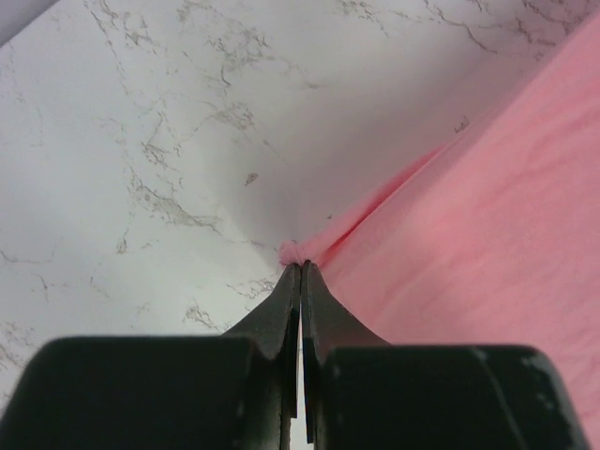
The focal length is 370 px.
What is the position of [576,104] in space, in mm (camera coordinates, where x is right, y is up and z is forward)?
(163, 73, 218)

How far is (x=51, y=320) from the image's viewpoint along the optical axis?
286 mm

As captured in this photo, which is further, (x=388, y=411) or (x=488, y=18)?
(x=488, y=18)

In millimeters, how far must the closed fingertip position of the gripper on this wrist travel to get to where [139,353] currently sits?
117

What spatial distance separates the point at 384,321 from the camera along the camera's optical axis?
265 millimetres

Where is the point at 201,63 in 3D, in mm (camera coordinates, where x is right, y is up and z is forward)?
(-72, 112, 251)

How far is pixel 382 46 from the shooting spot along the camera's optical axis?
0.801 ft

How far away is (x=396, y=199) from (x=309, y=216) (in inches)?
2.45

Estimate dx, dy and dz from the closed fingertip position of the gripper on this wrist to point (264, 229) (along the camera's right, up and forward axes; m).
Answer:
(-0.028, 0.016, 0.118)

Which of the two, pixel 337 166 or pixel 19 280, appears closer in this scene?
pixel 337 166

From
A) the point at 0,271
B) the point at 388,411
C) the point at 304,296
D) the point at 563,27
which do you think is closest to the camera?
the point at 388,411

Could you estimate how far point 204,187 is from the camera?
0.867 ft

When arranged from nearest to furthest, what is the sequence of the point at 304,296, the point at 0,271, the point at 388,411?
1. the point at 388,411
2. the point at 304,296
3. the point at 0,271

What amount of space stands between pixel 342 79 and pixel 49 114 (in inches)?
8.25

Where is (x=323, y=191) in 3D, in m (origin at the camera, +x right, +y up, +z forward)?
(0.013, 0.025, 0.262)

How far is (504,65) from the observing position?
0.24 meters

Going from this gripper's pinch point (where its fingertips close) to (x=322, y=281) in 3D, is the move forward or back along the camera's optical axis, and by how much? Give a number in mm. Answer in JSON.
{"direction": "back", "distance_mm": 26}

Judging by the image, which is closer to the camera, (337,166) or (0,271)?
(337,166)

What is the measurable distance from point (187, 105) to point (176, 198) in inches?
2.60

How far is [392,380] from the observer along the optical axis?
3.2 centimetres

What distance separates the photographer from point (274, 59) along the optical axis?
248mm

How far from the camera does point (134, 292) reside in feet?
0.92

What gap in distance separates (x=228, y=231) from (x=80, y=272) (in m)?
0.12

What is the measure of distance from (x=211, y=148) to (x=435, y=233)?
0.541 ft

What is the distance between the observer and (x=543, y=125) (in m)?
0.22

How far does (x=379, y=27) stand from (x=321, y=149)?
0.290 feet

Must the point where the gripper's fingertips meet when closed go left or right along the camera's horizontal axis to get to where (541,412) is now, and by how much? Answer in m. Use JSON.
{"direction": "right", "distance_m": 0.021}
